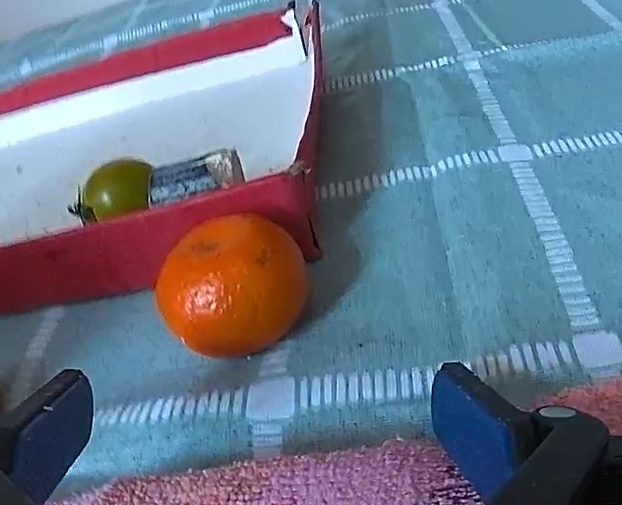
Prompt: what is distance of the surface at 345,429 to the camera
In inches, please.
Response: I'd estimate 6.7 inches.

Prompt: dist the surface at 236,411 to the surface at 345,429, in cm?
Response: Roughly 3.2 centimetres in a straight line.

